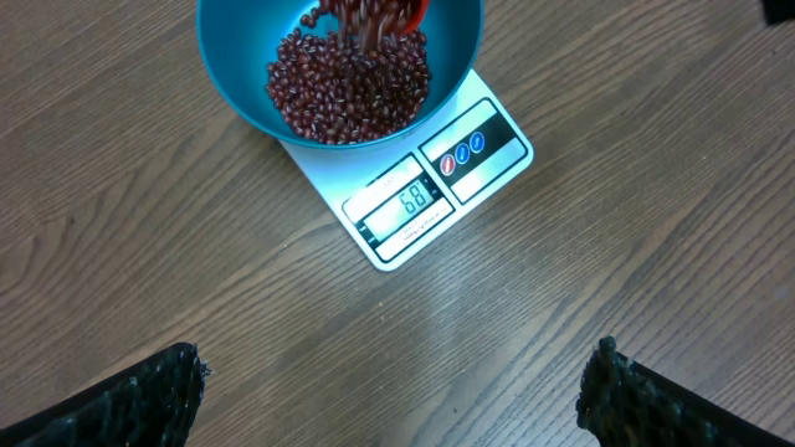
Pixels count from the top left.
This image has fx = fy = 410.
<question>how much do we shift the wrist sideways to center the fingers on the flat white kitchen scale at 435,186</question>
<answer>About 2.7 centimeters right.</answer>
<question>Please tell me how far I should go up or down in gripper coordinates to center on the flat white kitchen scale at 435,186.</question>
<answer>You'd move 3.6 centimeters down.</answer>
